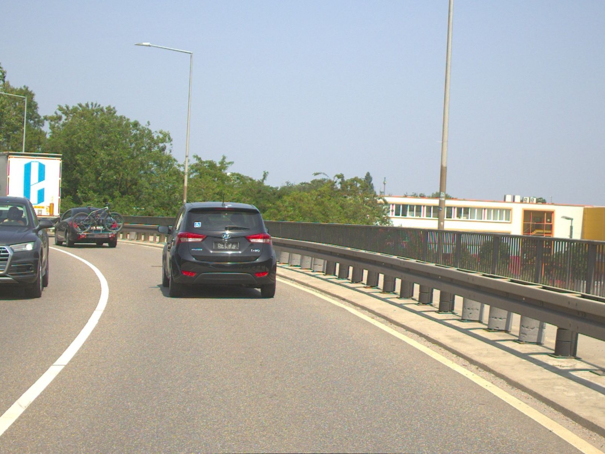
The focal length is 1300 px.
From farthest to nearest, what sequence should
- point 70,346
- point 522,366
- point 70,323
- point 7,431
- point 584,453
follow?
point 70,323 → point 70,346 → point 522,366 → point 7,431 → point 584,453

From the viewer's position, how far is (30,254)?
21.1 meters

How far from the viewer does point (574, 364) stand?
12.1 meters

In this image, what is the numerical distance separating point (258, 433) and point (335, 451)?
74 cm

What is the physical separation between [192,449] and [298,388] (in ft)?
9.15

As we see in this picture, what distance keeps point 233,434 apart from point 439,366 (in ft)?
13.9

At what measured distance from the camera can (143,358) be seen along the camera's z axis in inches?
516

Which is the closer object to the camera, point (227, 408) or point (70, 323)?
point (227, 408)

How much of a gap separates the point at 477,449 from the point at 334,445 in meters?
0.92

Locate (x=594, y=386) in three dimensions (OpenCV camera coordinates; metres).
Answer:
(2.40, 1.30, 10.65)

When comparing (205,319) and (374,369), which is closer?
(374,369)

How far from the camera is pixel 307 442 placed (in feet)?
27.8

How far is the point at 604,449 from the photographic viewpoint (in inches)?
328

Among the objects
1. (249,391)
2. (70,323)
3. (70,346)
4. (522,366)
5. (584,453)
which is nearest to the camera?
(584,453)

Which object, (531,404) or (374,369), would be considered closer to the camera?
(531,404)

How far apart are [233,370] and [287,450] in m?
3.84

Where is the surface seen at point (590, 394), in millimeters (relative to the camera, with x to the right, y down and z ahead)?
(2267, 1305, 10198)

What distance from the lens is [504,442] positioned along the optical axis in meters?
8.52

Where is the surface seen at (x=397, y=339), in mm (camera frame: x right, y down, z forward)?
(1116, 1305, 15197)

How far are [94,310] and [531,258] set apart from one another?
8.43m

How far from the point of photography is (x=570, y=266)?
21.3 metres

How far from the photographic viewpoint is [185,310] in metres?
19.0

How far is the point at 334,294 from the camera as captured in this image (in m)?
22.7
